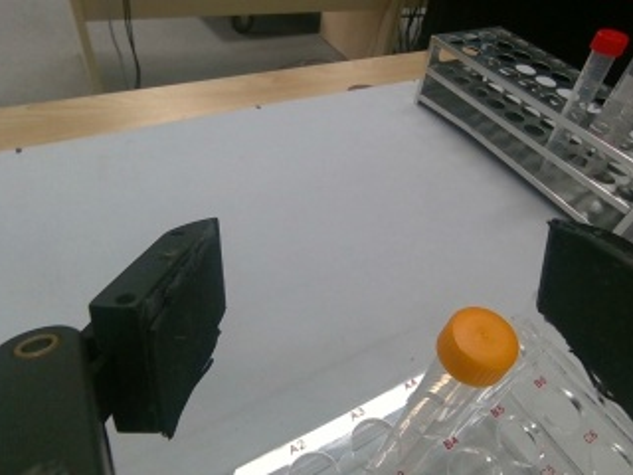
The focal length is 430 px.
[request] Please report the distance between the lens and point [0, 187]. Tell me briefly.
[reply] Approximately 0.309 meters.
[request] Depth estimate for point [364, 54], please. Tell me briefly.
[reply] Approximately 2.008 meters.
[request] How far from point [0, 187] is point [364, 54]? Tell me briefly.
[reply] Looks like 1.942 meters.
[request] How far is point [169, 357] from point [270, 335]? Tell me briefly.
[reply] Somewhere around 0.182 meters.
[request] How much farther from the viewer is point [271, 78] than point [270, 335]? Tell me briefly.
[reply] My estimate is 0.260 meters.
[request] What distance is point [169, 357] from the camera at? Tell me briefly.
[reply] It's about 0.072 meters away.
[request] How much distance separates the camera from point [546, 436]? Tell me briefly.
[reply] 0.222 meters, roughly.
